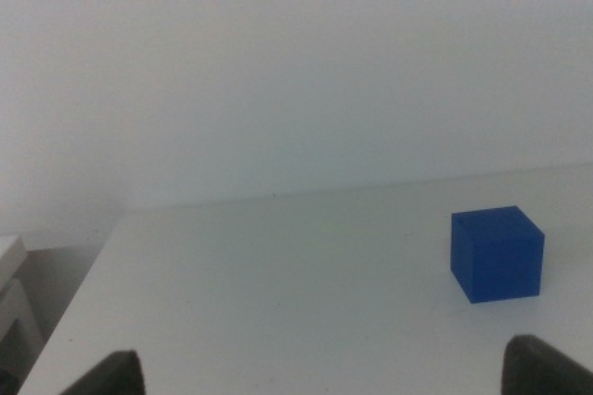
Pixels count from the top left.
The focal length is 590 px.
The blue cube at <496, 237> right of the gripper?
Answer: Yes
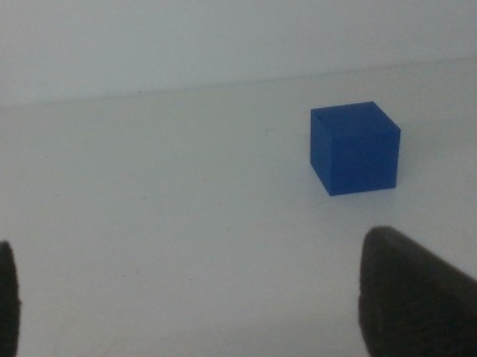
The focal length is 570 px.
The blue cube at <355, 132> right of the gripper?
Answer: Yes
